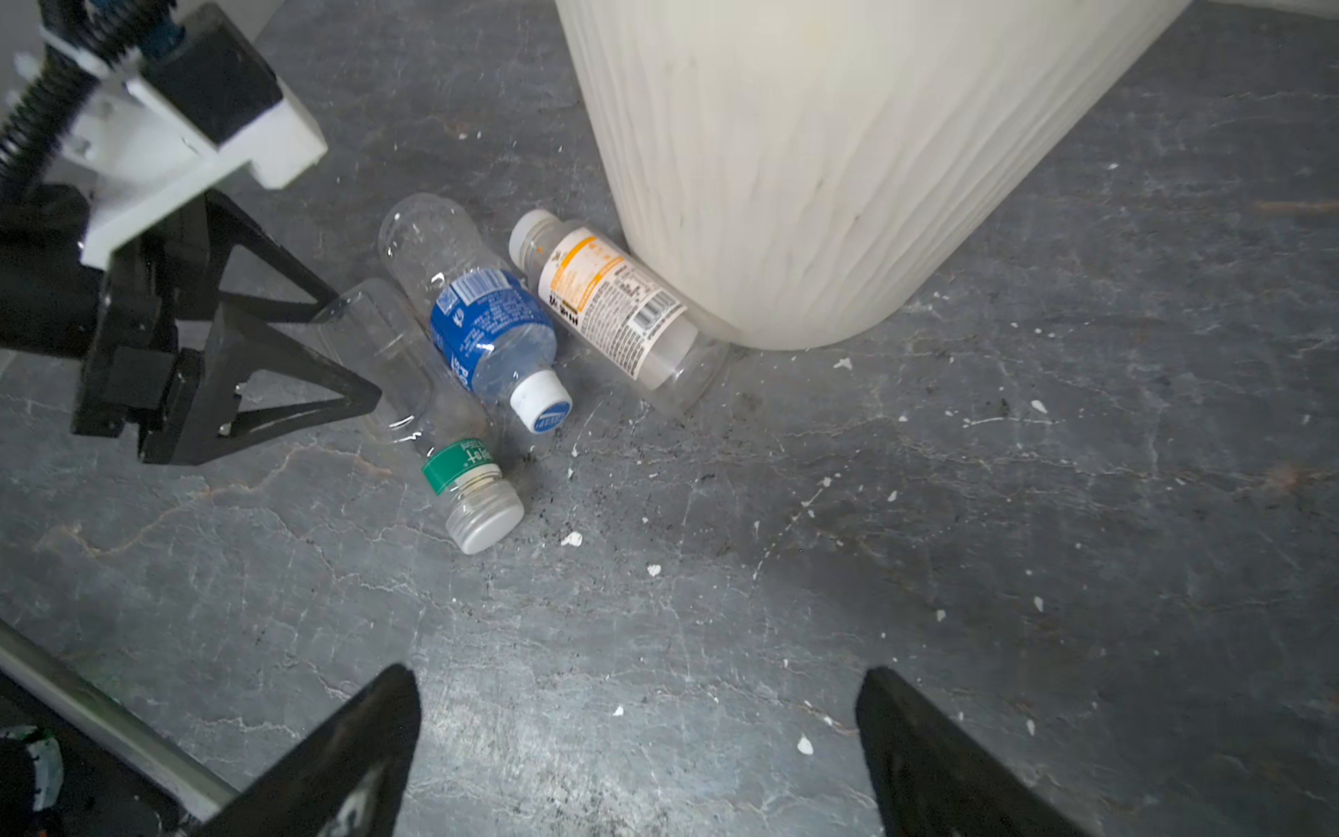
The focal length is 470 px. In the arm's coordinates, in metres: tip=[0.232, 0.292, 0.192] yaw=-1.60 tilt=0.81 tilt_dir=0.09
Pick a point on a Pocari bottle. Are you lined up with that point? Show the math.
Pocari bottle: pixel (490, 329)
Where the gripper would land if lowered straight down: (674, 624)
Gap right in the picture ≈ -0.094 m
Gap up in the picture ≈ 0.144 m
Picture right, in the arm's axes = (cos(yaw), sin(yaw)) = (cos(-1.60), sin(-1.60)) = (-0.029, -1.000)
Picture up, in the arm's axes = (-sin(yaw), cos(yaw)) = (1.000, -0.029)
Move = gap right · picture right + gap up · picture up = -0.094 · (-0.029, -1.000) + 0.144 · (1.000, -0.029) = (0.147, 0.090) m
Target = tip + move = (0.232, 0.292) + (0.147, 0.090) = (0.379, 0.382) m
Distance to move = √(0.147² + 0.090²) = 0.172 m
Lined up (within 0.02 m)? 0.172 ≥ 0.02, so no
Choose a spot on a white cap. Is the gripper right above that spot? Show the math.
White cap: pixel (541, 402)
Where the gripper would land if lowered straight down: (674, 624)
Gap right in the picture ≈ -0.069 m
Gap up in the picture ≈ 0.110 m
Picture right, in the arm's axes = (cos(yaw), sin(yaw)) = (cos(-1.60), sin(-1.60)) = (-0.029, -1.000)
Picture up, in the arm's axes = (-sin(yaw), cos(yaw)) = (1.000, -0.029)
Move = gap right · picture right + gap up · picture up = -0.069 · (-0.029, -1.000) + 0.110 · (1.000, -0.029) = (0.112, 0.066) m
Target = tip + move = (0.232, 0.292) + (0.112, 0.066) = (0.344, 0.358) m
Distance to move = √(0.112² + 0.066²) = 0.130 m
Lined up (within 0.02 m)? 0.130 ≥ 0.02, so no
